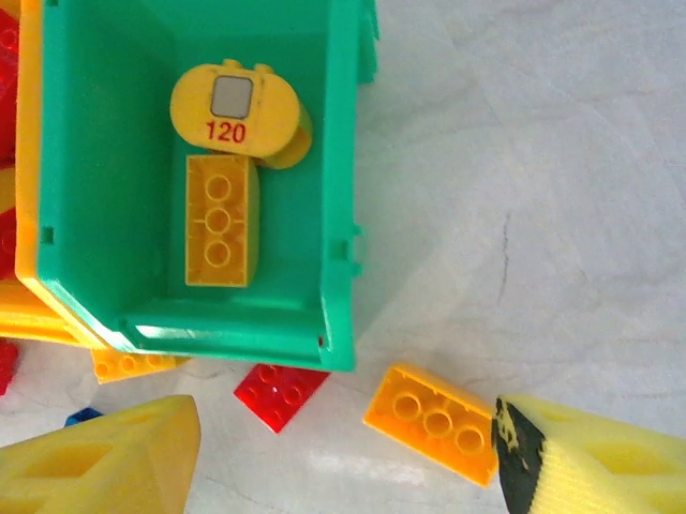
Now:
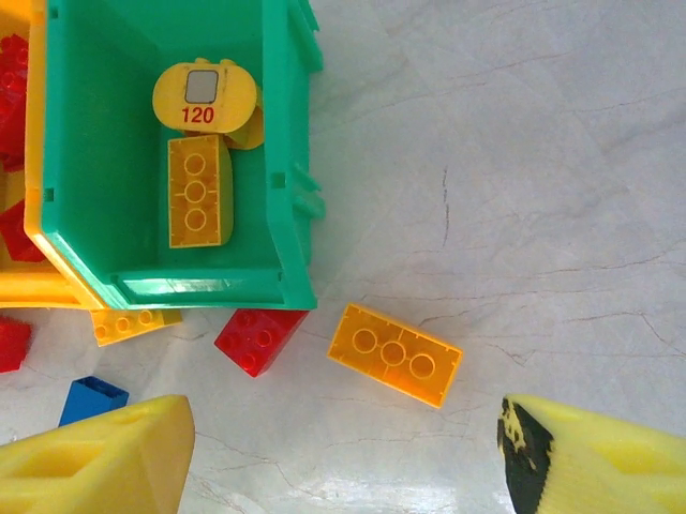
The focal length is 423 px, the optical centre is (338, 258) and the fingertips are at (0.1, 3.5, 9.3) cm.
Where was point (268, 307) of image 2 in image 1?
[302, 366]
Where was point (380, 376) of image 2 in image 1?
[420, 446]
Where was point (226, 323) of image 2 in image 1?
[249, 372]
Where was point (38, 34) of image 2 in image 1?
[32, 25]
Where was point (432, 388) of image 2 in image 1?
[478, 464]
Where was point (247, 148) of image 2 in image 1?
[278, 167]
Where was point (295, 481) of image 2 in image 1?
out of view
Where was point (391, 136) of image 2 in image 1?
[449, 169]
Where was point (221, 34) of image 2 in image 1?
[254, 27]
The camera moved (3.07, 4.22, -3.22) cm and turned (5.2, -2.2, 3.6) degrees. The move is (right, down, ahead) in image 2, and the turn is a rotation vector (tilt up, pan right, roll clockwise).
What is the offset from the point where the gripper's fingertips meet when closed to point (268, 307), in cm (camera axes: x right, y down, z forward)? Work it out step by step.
Match in image 1: (302, 366)
Lens distortion: small
Without the rotation = (302, 366) rotated by (-5.2, 2.2, -3.6) degrees = (326, 409)
Disparity in y = 409 - 307 = 102 px
Pixels from centre = 409 - 258 = 151 px
Depth = (focal length · move down - pixels from centre · move ahead) / disparity = (423 · 4.22 - 151 · (-3.22)) / 102 = (1785.06 - (-486.22)) / 102 = 2271.28 / 102 = 22.3 cm
Right of the camera = (x - centre x) · depth / focal length = (268 - 338) · 22.3 / 423 = -3.7 cm
Down from the camera = (y - centre y) · depth / focal length = (307 - 258) · 22.3 / 423 = 2.6 cm
From the fingertips = (right, down, depth) - fingertips = (-3.7, 2.6, 22.3) - (0.1, 3.5, 9.3) = (-3.8, -0.9, 13.0) cm
Would closing now pinch that exact spot? no
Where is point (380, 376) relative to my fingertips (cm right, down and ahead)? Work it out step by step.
Match in image 1: (420, 446)
Lens distortion: small
Without the rotation = (420, 446) rotated by (-5.2, 2.2, -3.6) degrees = (455, 490)
Disparity in y = 490 - 376 = 114 px
Pixels from centre = 490 - 258 = 232 px
Depth = (focal length · move down - pixels from centre · move ahead) / disparity = (423 · 4.22 - 232 · (-3.22)) / 114 = (1785.06 - (-747.04)) / 114 = 2532.1 / 114 = 22.2 cm
Right of the camera = (x - centre x) · depth / focal length = (380 - 338) · 22.2 / 423 = 2.2 cm
Down from the camera = (y - centre y) · depth / focal length = (376 - 258) · 22.2 / 423 = 6.2 cm
From the fingertips = (right, down, depth) - fingertips = (2.2, 6.2, 22.2) - (0.1, 3.5, 9.3) = (2.1, 2.7, 12.9) cm
Would closing now pinch that exact spot? no
